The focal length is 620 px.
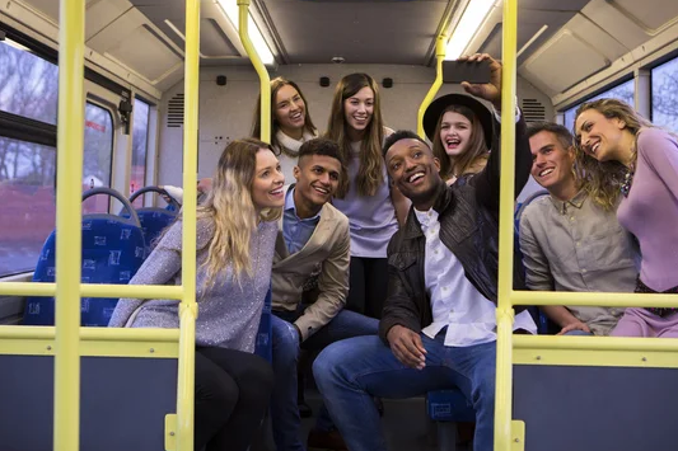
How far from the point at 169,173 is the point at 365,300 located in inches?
143

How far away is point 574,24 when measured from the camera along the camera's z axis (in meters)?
4.88

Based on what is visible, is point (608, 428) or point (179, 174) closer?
point (608, 428)

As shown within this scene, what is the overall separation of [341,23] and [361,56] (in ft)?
3.41

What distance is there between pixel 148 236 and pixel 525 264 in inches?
96.1

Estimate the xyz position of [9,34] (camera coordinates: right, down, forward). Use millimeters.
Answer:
(-1872, -1084, 3501)

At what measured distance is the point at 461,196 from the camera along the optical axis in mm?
2390

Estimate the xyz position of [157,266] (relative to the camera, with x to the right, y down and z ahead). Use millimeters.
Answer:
(-642, 143, 2187)

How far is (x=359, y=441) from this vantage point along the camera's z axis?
2235mm

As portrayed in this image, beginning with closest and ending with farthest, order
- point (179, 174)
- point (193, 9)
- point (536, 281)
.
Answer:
point (193, 9) < point (536, 281) < point (179, 174)

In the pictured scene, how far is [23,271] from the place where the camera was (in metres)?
3.79

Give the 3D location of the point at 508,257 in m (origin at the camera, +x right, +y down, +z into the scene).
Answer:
(0.45, 0.08, 1.65)

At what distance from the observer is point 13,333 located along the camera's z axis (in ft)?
5.70

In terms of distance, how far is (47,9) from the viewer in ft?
12.3

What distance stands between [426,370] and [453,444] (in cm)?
29

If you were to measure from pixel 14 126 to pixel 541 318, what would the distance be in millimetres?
3006

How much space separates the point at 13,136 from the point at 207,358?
7.28ft

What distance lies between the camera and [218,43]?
5443mm

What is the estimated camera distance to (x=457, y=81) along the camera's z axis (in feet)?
5.93

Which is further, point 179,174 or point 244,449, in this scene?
point 179,174

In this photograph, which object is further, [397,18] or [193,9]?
[397,18]

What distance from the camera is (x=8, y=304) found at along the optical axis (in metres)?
3.25

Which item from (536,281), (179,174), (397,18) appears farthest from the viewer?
(179,174)
